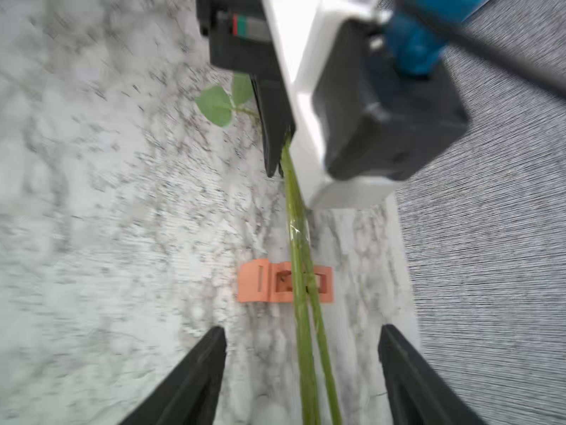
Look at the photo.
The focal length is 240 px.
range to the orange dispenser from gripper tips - 18.0 cm
